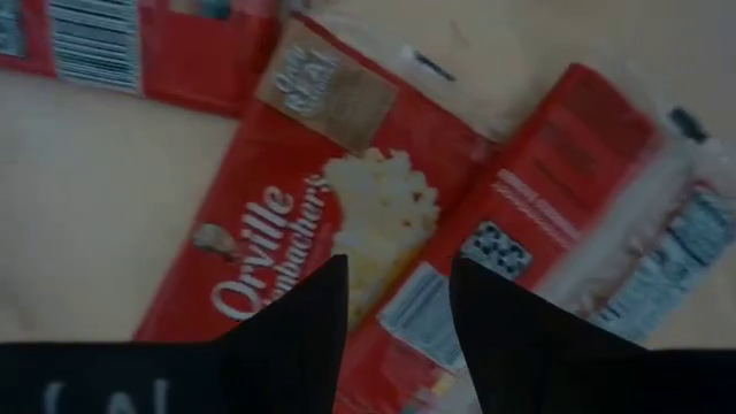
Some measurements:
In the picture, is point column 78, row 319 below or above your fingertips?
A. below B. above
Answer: A
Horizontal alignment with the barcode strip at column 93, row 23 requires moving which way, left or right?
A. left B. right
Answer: A
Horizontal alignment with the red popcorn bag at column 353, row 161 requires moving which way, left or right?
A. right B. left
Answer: B
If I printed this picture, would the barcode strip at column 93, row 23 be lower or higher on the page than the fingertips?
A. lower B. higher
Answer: B
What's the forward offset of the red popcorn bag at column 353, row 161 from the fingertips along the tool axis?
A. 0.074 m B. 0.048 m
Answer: B
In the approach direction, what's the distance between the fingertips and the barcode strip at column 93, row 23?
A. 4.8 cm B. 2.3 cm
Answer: A
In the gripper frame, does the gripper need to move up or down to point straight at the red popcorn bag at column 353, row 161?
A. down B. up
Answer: B
